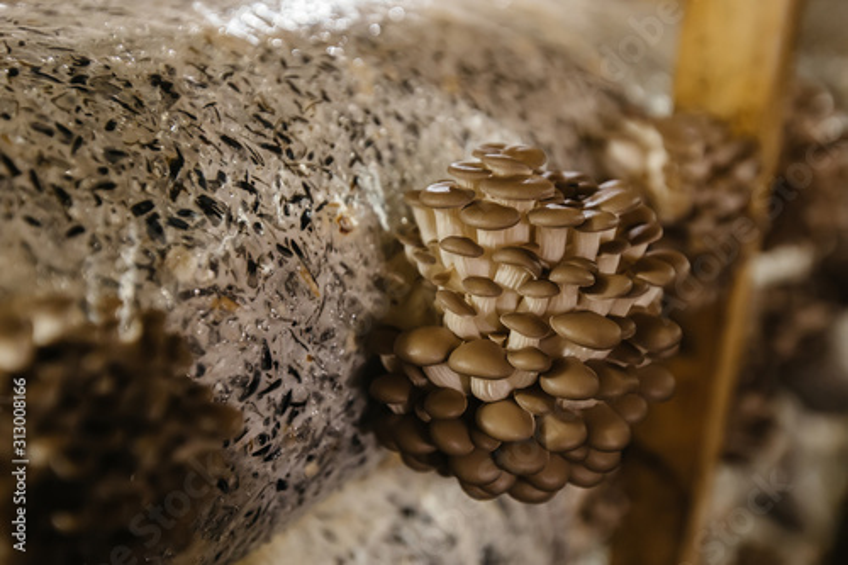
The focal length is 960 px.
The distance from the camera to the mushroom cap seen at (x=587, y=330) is 16.2 inches.
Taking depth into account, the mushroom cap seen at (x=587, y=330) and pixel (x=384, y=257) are 4.6 inches apart.
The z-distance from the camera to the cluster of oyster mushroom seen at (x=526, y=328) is 16.1 inches.
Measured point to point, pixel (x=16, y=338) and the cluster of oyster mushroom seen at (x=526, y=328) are 7.9 inches apart.
